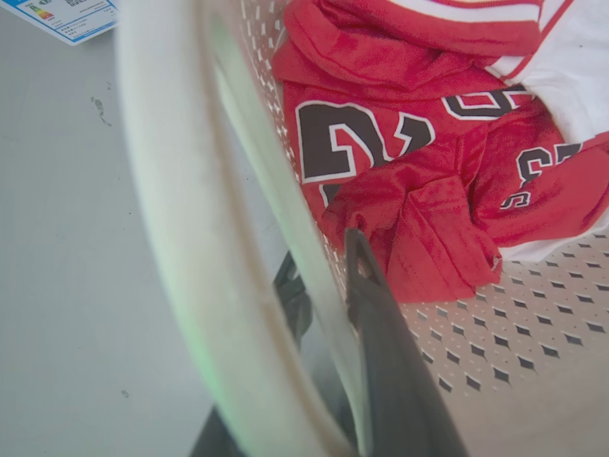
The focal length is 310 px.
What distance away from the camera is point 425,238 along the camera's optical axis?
20.5cm

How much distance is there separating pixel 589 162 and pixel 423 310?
144 millimetres

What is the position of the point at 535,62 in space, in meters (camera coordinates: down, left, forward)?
(-0.100, -0.138, 0.167)

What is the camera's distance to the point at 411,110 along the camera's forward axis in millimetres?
197

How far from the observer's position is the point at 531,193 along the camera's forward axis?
191 mm

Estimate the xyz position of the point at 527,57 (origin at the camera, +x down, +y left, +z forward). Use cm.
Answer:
(-10.2, -13.2, 16.5)

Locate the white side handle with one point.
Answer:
[174,209]

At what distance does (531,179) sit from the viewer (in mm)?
186

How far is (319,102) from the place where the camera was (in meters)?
0.201

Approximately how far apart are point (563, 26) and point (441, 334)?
0.203 m

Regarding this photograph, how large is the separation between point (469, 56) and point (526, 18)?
0.113 feet

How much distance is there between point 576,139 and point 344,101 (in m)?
0.141

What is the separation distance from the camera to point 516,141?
0.188 meters

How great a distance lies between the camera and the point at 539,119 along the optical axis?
7.16 inches

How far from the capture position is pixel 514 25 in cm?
15.7
